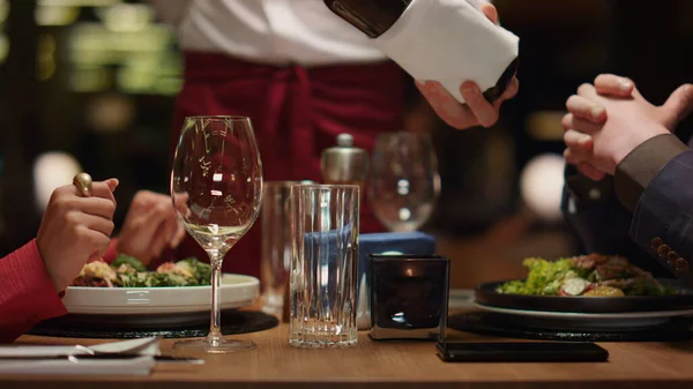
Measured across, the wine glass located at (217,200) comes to 0.1m.
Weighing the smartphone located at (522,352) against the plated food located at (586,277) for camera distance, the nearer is the smartphone.
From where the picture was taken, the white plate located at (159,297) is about 1.5m away.
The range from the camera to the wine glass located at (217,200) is 1.5m.
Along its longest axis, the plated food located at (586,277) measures 0.2m.
